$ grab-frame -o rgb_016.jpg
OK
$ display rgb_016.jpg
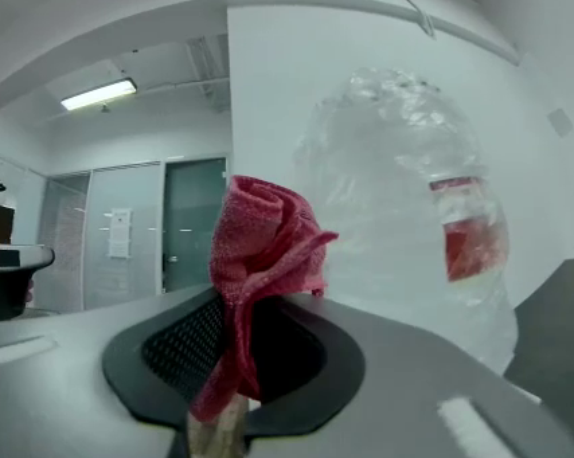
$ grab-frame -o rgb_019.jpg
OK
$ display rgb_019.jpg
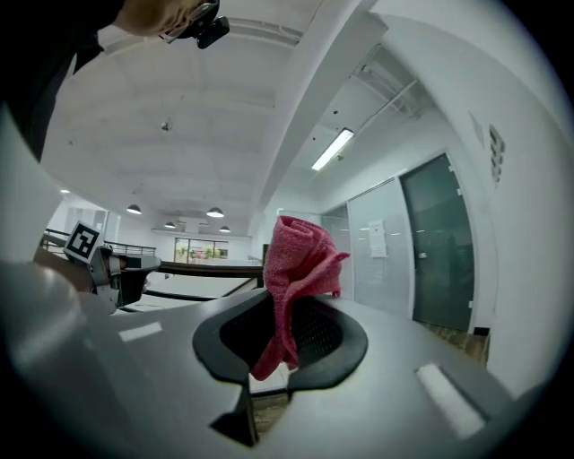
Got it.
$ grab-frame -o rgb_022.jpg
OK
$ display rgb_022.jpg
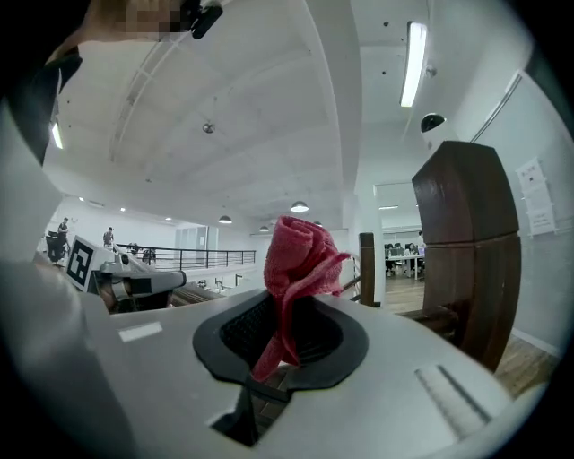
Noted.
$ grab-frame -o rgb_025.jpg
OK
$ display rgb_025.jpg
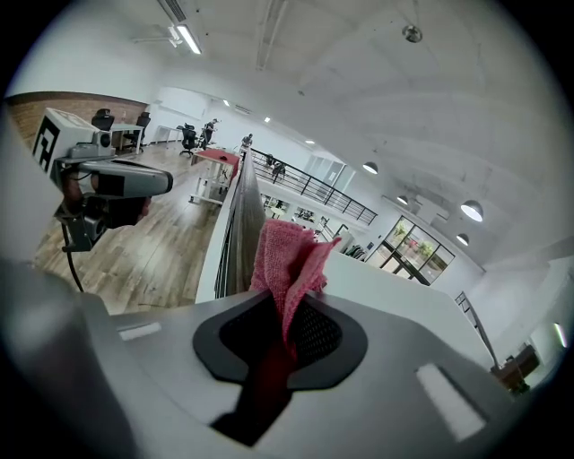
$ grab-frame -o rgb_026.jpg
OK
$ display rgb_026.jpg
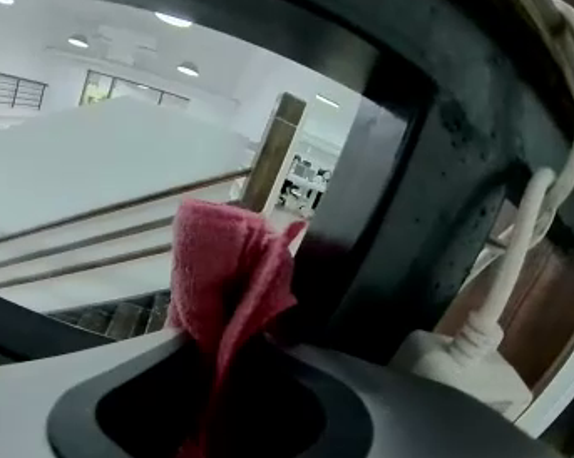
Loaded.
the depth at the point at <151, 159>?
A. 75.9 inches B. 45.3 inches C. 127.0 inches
B
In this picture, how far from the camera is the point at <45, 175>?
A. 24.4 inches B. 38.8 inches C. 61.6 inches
B
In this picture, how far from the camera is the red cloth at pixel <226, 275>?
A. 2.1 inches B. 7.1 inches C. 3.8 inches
C
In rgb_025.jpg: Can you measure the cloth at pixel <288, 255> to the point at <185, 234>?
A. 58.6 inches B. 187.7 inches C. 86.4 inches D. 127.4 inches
A
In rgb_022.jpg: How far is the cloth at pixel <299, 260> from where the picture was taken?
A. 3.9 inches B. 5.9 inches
A
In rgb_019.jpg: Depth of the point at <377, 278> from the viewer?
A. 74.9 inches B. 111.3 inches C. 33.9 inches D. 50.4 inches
A
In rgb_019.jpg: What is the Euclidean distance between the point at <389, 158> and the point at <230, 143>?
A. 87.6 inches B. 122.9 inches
B
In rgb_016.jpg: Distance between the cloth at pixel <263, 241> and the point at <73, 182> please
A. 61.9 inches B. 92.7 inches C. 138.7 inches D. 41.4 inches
C
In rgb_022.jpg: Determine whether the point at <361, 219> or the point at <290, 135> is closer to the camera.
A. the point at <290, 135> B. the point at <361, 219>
B
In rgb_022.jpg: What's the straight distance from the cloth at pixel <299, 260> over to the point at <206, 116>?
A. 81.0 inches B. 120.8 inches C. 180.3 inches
B
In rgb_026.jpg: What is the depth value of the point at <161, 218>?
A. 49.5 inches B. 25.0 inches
A
